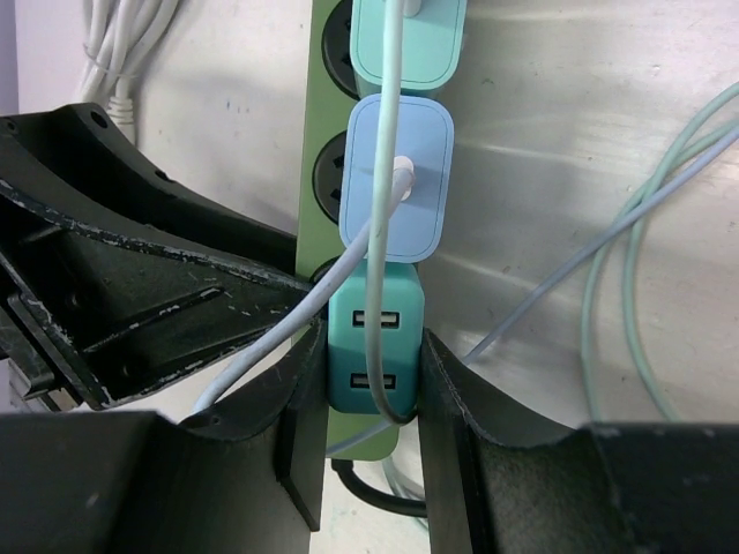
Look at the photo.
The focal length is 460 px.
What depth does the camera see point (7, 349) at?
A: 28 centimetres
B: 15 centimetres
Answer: B
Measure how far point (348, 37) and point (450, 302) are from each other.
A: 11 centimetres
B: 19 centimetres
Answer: A
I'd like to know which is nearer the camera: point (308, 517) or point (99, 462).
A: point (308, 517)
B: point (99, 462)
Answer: B
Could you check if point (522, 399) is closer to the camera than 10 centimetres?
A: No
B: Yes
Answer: A
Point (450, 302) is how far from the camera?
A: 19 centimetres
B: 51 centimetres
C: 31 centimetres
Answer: A
